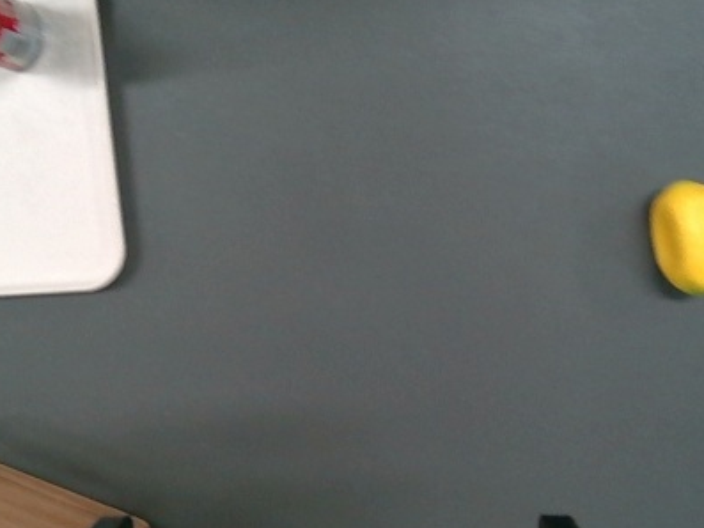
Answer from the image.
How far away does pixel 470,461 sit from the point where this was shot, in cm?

54.4 centimetres

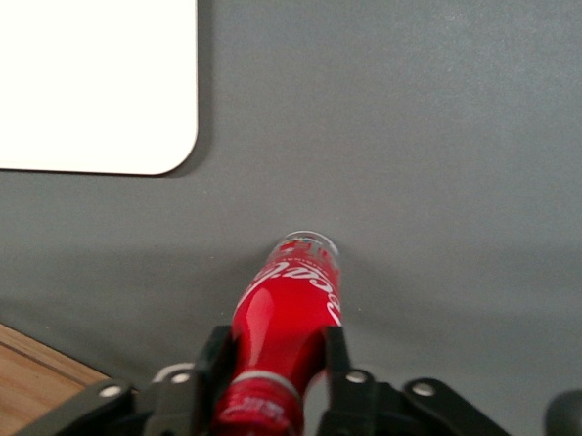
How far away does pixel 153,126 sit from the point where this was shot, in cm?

27.3 centimetres

